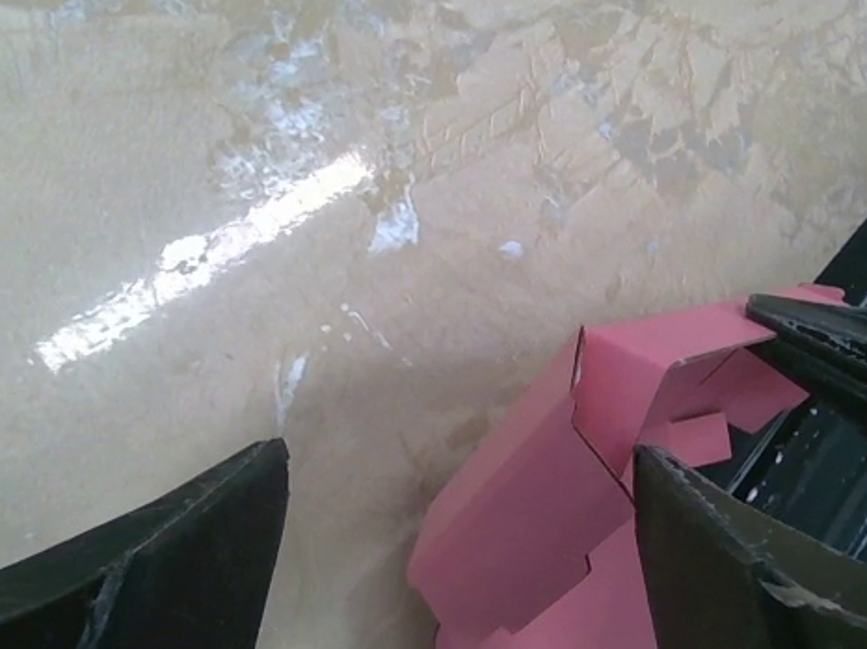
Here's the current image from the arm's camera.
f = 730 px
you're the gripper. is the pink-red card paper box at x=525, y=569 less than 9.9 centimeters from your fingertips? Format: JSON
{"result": true}

